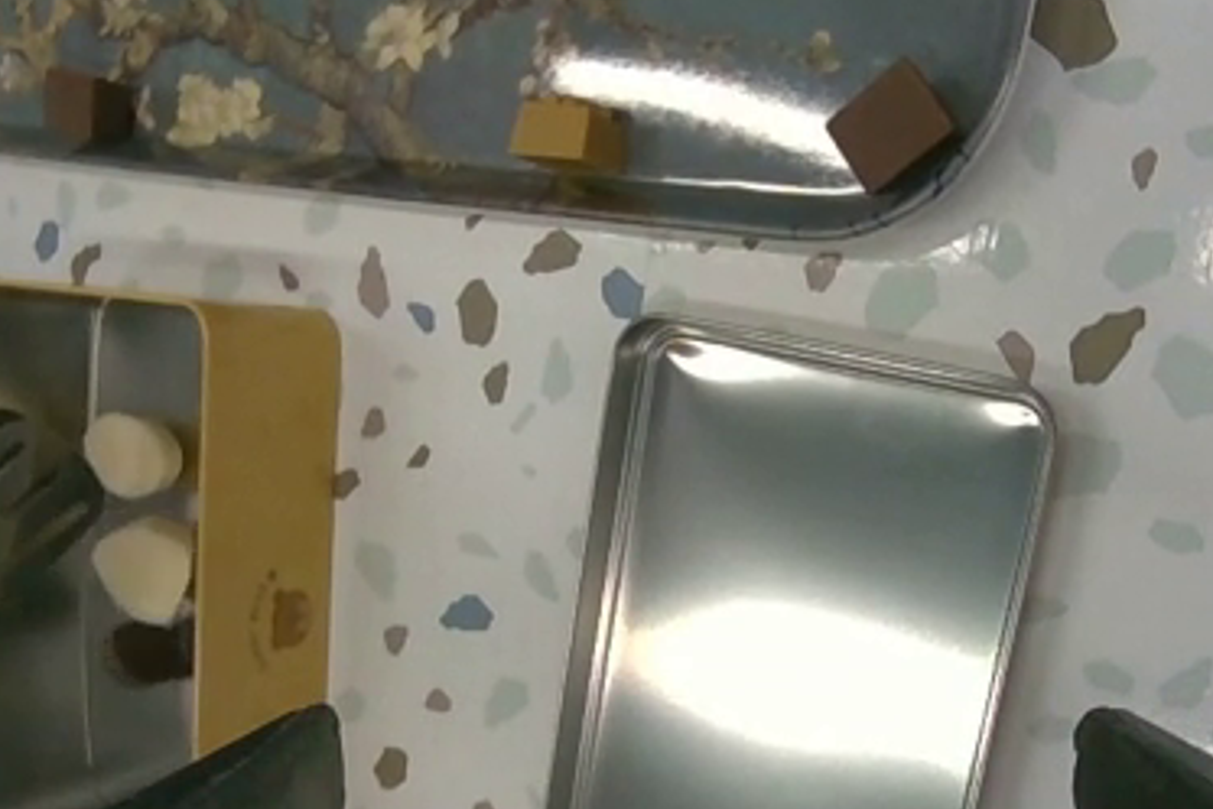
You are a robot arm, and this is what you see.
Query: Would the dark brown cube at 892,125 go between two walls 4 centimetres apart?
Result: yes
